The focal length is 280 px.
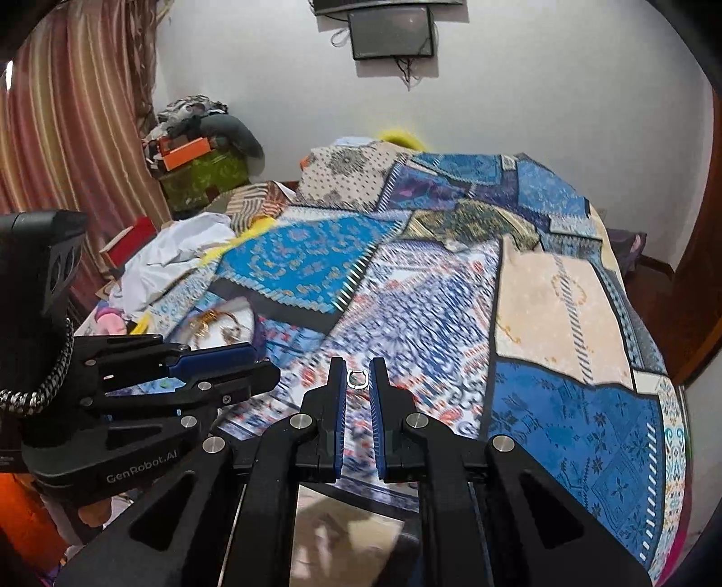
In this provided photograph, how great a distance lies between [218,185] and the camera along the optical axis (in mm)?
1440

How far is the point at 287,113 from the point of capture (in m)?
1.378

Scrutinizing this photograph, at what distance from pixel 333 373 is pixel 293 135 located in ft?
5.715

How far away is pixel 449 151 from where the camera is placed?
1302mm

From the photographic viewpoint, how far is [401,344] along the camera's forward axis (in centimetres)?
21.3

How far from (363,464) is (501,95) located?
1.533m

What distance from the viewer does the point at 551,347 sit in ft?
0.698

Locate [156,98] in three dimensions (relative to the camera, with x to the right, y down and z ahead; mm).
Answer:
(-1547, -1513, 1295)

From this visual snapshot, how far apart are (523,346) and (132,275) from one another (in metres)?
0.983

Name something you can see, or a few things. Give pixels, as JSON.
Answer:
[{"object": "small silver ring", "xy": [357, 379]}]

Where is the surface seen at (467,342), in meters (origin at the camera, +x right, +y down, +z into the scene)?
(0.087, 0.040, 0.215)

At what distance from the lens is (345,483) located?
129 millimetres

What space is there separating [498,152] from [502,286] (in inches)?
52.17

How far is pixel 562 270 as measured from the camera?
0.999ft

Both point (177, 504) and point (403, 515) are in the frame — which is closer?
point (177, 504)

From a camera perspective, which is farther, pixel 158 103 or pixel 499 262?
pixel 158 103

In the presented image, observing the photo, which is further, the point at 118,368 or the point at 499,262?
the point at 499,262

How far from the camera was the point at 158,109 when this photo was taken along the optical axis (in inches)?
53.18
